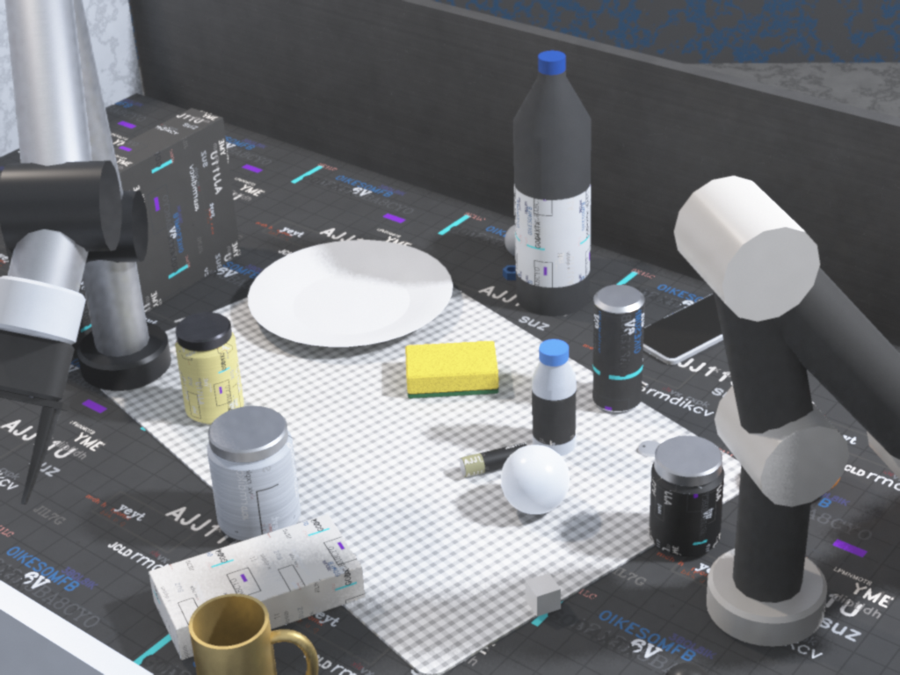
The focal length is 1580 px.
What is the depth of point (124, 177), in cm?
181.9
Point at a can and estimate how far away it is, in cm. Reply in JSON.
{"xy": [618, 348], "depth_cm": 165.3}
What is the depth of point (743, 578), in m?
1.40
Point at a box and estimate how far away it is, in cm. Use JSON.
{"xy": [266, 572], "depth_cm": 145.1}
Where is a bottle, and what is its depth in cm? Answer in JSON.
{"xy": [552, 193], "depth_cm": 178.8}
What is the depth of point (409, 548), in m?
1.53
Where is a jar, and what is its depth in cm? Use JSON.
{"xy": [686, 496], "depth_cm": 145.8}
